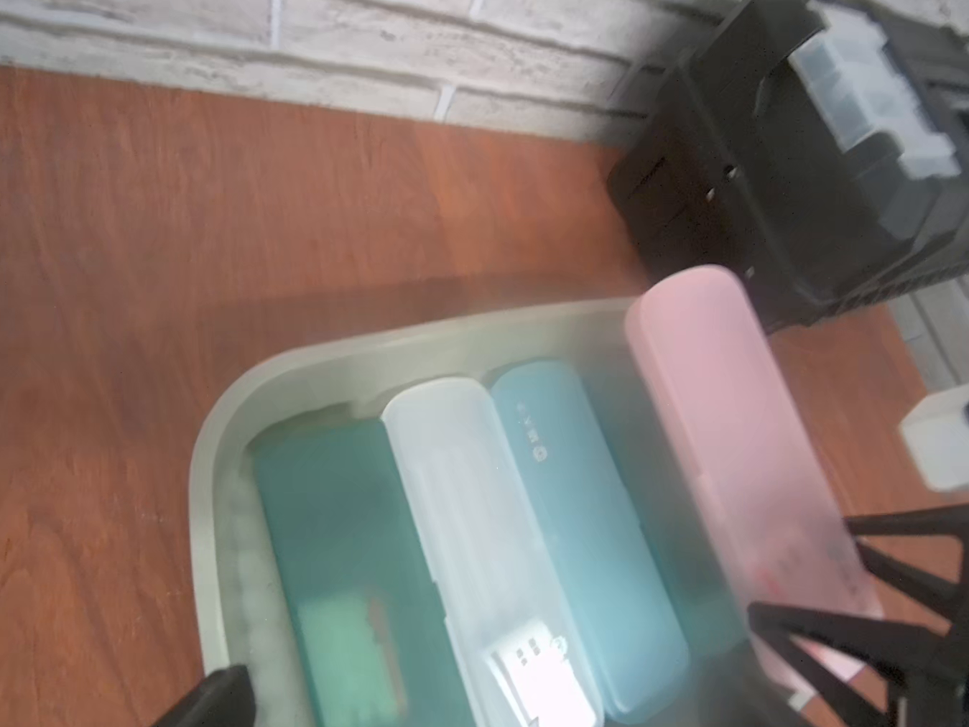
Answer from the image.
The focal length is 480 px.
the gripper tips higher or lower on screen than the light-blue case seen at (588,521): lower
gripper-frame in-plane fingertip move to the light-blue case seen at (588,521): 6.9 cm right, 11.8 cm down
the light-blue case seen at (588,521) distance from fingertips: 23.1 cm
